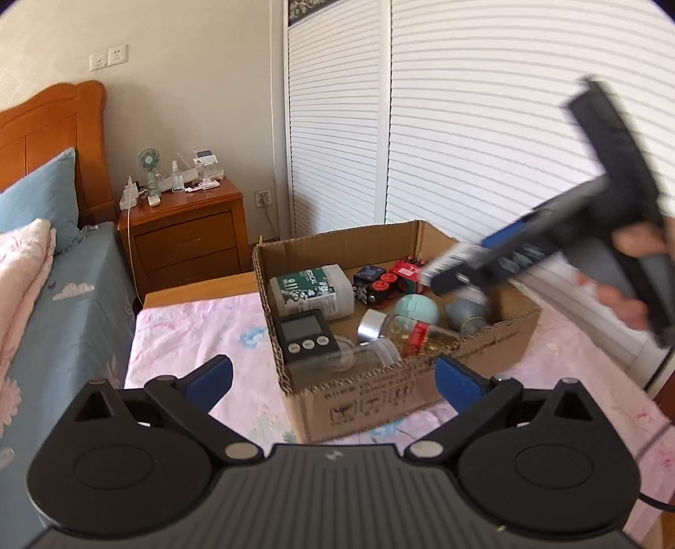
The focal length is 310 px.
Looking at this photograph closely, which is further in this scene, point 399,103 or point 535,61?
point 399,103

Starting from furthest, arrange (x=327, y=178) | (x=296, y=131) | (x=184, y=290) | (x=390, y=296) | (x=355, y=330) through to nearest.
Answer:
(x=296, y=131)
(x=327, y=178)
(x=184, y=290)
(x=390, y=296)
(x=355, y=330)

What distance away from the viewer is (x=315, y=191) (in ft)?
4.226

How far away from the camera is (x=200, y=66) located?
103.6 centimetres

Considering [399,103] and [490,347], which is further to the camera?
[399,103]

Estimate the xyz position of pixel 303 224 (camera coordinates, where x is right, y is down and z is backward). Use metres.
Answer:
(-0.147, -0.286, -1.493)

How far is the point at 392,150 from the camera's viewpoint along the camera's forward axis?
2.513ft

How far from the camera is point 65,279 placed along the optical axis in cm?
62.0

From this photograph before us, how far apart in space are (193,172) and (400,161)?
34.74 inches

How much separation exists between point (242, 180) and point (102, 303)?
3.215ft

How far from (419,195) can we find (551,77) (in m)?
0.443

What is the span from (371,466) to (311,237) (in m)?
0.367

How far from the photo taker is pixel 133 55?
2.767 feet

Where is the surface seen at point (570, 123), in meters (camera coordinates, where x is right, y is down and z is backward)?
(0.386, -0.261, -0.352)

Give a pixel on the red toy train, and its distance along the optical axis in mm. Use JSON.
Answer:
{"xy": [407, 270], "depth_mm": 384}

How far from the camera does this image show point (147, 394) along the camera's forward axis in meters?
0.079

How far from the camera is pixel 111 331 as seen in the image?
2.003 feet

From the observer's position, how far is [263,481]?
50mm
